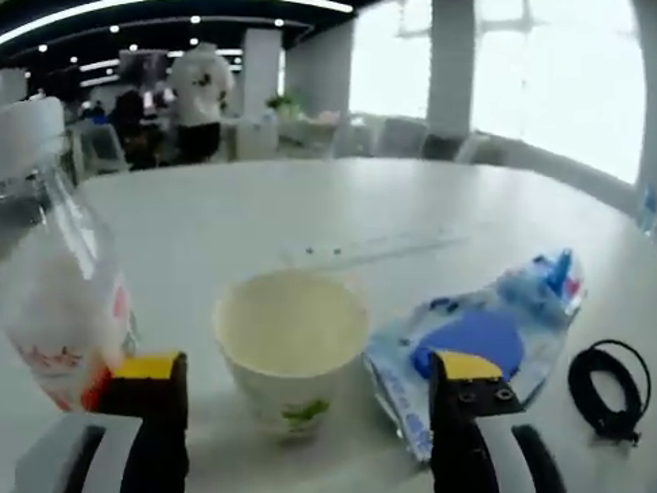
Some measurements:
[request] How much further from the camera does the blue pouch at pixel [476, 346] appear to be than pixel [309, 381]?
Options: 66mm | 95mm
[reply] 95mm
[request] Distance from camera: which is greater, pixel [517, 161] or the white table at pixel [269, 222]?
Options: pixel [517, 161] | the white table at pixel [269, 222]
[reply] pixel [517, 161]
[request] At what distance from the camera does pixel [269, 381] appear?
Options: 98mm | 48mm
[reply] 98mm
[request] So which is further, pixel [128, 278] or pixel [308, 403]?
Options: pixel [128, 278] | pixel [308, 403]
[reply] pixel [128, 278]
[request] Checking: how far is the blue pouch at pixel [476, 346] from the white table at pixel [269, 222]?
Options: 141mm | 314mm | 210mm
[reply] 314mm
[request] Along the viewing direction, how far away is pixel [336, 45]?
Options: 3994mm | 2595mm
[reply] 3994mm
[request] How far away does pixel [217, 79] sit from the point where this was shot?
Options: 1917mm | 3266mm | 5567mm
[reply] 1917mm
